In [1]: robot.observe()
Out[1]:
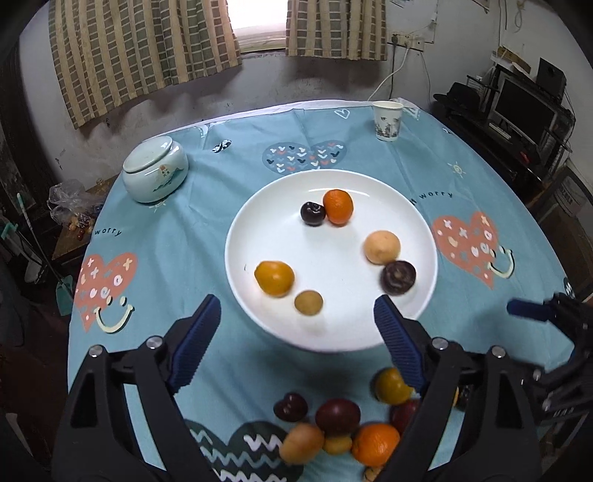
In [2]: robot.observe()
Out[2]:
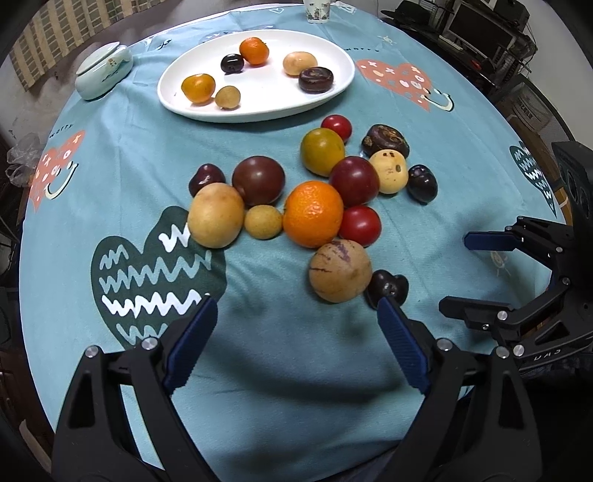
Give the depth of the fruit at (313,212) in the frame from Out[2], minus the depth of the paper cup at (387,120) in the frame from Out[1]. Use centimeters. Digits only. -27.3
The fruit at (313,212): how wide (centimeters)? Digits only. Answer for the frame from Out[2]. 3.9
